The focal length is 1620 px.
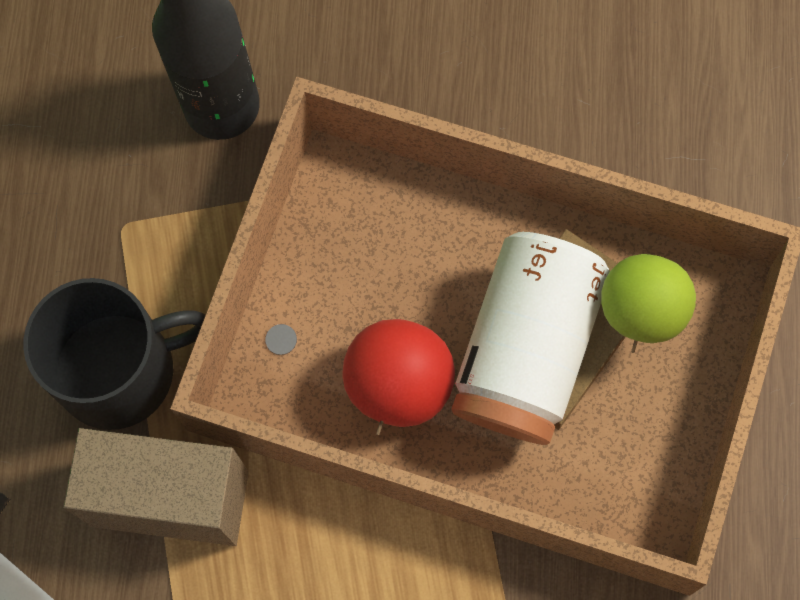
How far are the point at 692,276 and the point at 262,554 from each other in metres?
0.38

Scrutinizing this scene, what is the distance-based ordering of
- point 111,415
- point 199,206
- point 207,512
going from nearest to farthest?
point 207,512 → point 111,415 → point 199,206

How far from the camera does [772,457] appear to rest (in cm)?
116.7

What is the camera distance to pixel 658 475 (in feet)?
3.81

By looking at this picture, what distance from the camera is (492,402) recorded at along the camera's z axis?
3.592 ft

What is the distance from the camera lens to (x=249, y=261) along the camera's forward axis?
1167 millimetres

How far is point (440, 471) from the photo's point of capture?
116.6 cm

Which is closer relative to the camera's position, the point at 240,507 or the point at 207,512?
the point at 207,512

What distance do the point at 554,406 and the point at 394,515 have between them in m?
0.15

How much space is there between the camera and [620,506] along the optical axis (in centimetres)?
115.6

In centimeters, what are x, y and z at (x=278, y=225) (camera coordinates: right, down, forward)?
(-9.2, -5.6, 122.1)

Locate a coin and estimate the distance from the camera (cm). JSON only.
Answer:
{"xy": [281, 339], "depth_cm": 119.4}

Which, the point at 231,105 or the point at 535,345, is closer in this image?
the point at 535,345

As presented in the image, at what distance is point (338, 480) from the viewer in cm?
116.9

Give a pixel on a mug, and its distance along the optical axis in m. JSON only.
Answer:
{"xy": [104, 352], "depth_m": 1.196}

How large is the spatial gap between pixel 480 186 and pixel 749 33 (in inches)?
9.69

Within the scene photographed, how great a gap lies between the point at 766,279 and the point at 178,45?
461 mm

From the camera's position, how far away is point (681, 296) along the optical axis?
3.571ft

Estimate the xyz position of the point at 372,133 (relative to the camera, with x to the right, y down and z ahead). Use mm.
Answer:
(-21, -124, 1208)
